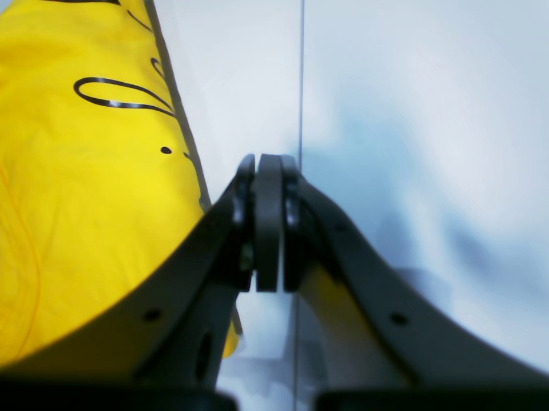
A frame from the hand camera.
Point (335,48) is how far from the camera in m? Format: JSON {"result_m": 0.170}
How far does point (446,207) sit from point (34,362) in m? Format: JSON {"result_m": 0.165}
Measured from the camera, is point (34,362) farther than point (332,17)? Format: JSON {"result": false}
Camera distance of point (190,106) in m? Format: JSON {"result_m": 0.199}
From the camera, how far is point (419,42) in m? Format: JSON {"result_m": 0.158}
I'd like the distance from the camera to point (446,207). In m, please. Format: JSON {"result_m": 0.156}
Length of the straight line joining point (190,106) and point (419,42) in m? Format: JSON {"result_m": 0.134}
